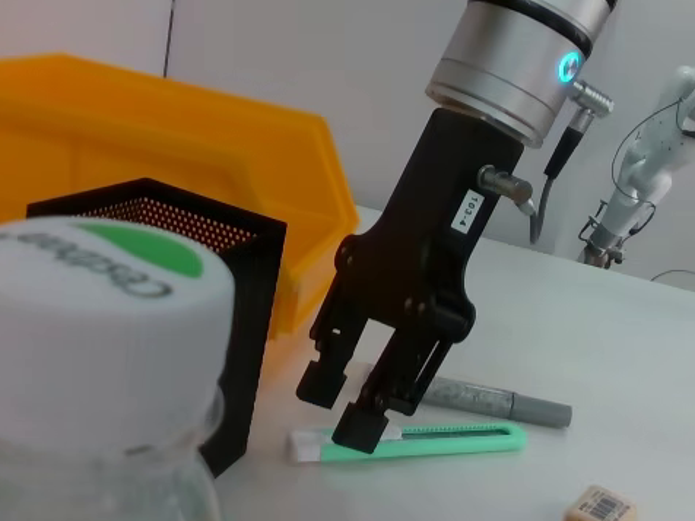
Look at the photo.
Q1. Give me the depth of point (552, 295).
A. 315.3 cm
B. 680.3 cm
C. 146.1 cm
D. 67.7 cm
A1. D. 67.7 cm

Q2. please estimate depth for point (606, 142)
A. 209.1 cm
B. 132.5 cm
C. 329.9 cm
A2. A. 209.1 cm

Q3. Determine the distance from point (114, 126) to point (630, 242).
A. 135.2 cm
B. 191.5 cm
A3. B. 191.5 cm

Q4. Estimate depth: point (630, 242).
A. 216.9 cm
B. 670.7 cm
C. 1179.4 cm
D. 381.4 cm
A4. A. 216.9 cm

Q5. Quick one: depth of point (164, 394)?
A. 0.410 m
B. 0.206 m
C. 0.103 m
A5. C. 0.103 m

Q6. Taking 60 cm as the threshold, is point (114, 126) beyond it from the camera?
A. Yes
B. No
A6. B. No

